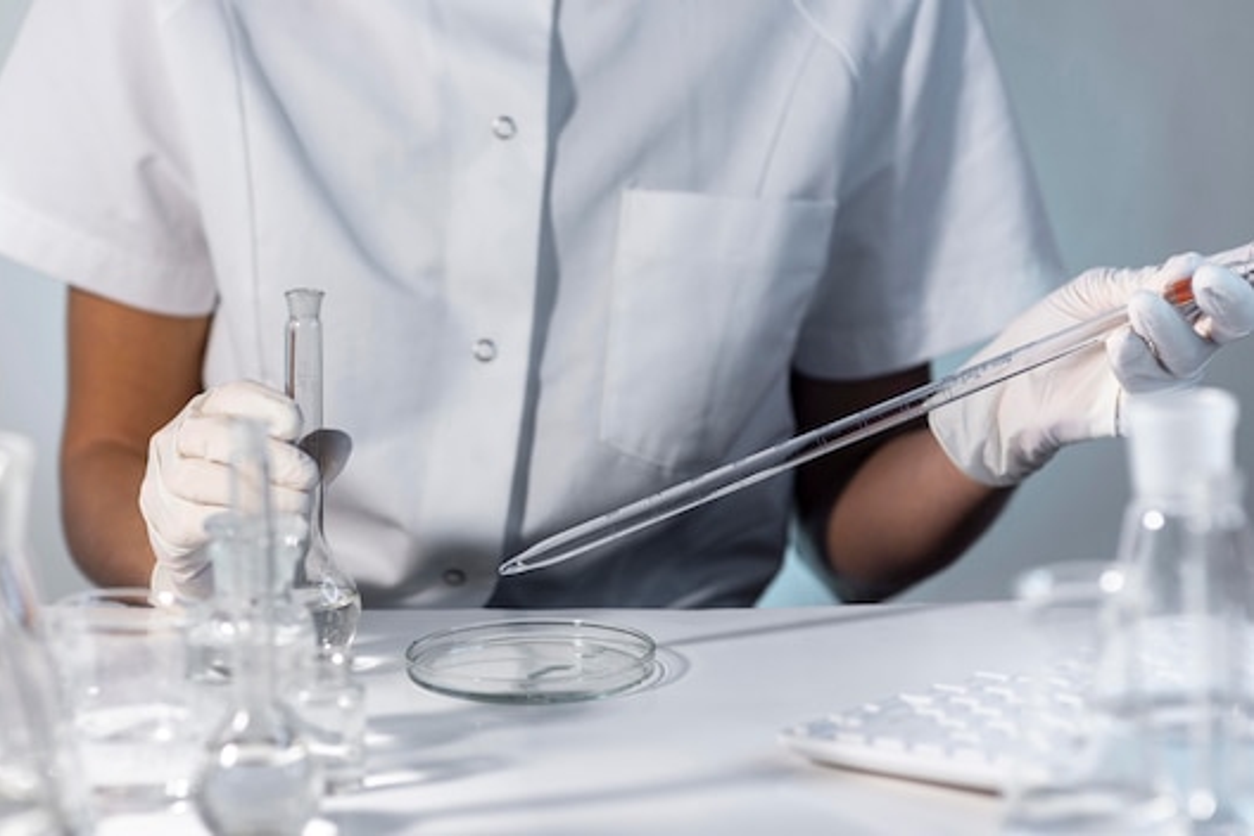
<question>How far does the petri dish extend at its longest? A rough figure will do.</question>
<answer>0.1m</answer>
<question>To grasp the white latex glove at pixel (210, 478), what opening width is needed? A rough figure will do.</question>
<answer>0.1m</answer>
<question>Measure the width of the lab coat chest pocket from the image. A rough figure will do.</question>
<answer>0.1m</answer>
<question>Which is farther from the spot the photo was taken from, the lab coat chest pocket or the white latex glove at pixel (210, 478)?</question>
<answer>the lab coat chest pocket</answer>
<question>depth of the petri dish
A rough figure will do.</question>
<answer>1.2m</answer>
